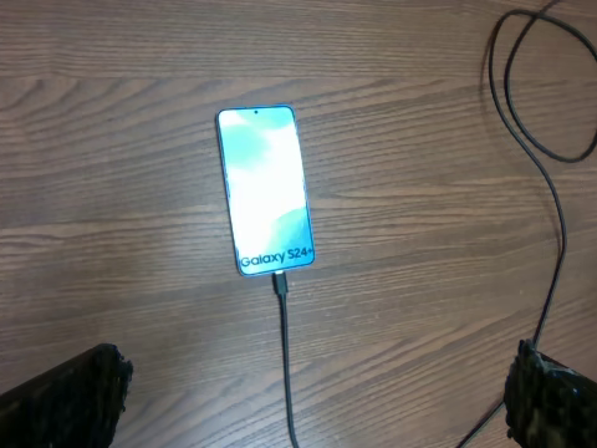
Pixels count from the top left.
From the end effector fingertips to the phone at <259, 135> it is 32 cm.
